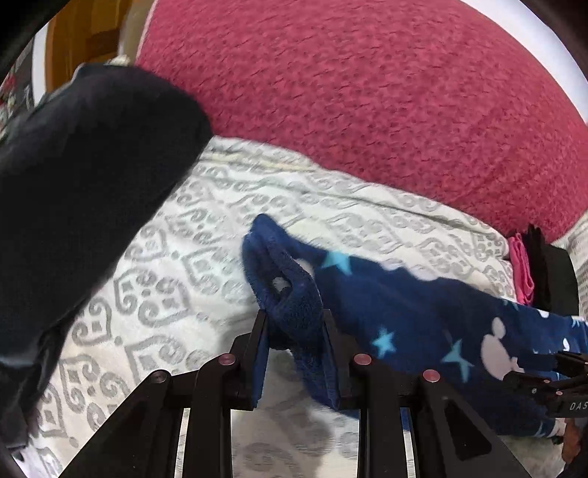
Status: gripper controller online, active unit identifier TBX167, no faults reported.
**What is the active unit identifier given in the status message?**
The active unit identifier is TBX167.

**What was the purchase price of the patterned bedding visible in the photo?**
The purchase price cannot be determined from the photo.

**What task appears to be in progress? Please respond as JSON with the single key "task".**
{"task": "manipulating a piece of dark blue fabric"}

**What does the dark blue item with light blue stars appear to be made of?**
Soft fabric

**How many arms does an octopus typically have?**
Eight arms

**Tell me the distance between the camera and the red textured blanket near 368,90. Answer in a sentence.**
In camera coordinates, the red textured blanket near 368,90 has a depth of 29.5 cm.

